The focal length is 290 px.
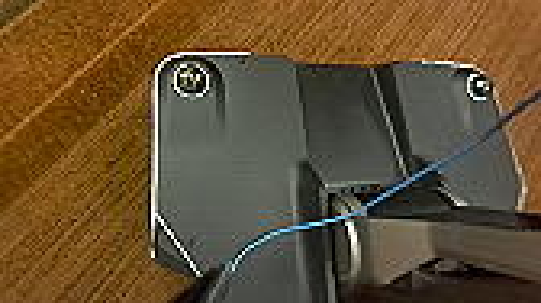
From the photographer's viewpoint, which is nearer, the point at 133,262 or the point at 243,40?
the point at 133,262

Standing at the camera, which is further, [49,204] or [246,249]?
[49,204]

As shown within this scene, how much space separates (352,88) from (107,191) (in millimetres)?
570

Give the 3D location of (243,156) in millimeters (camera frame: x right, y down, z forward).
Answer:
(-41, 7, 441)

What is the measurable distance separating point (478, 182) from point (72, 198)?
82.7 centimetres

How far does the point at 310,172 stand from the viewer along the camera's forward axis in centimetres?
44.9

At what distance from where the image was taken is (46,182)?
63.5 centimetres

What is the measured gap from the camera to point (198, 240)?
0.41m

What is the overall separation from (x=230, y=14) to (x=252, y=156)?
1.611ft

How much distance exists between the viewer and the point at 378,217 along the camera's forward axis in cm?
34.5

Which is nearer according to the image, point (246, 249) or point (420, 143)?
point (246, 249)

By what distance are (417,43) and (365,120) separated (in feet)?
1.79

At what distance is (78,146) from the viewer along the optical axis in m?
0.66

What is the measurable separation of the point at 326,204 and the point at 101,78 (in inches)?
23.55

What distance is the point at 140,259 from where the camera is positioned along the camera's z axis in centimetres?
64.8

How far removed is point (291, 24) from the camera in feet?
2.65

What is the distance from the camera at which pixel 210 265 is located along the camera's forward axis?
39.8 cm

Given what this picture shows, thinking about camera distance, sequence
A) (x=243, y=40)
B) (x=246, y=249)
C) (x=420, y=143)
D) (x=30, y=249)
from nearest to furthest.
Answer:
(x=246, y=249)
(x=420, y=143)
(x=30, y=249)
(x=243, y=40)

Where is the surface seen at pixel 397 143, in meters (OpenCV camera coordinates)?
(0.229, -0.015, 0.525)

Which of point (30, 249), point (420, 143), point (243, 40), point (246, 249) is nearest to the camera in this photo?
point (246, 249)

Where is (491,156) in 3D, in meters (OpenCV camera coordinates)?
(0.423, 0.009, 0.559)

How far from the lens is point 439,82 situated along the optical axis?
1.809 feet

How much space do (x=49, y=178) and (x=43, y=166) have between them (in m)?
0.03
